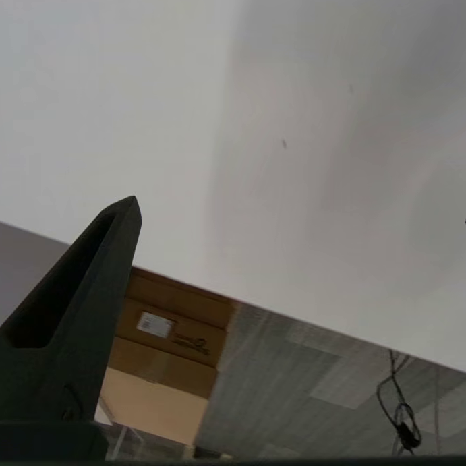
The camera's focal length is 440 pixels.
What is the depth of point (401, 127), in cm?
17.9
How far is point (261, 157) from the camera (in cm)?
20.7
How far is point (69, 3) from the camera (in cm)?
17.3
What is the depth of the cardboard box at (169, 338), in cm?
97.0
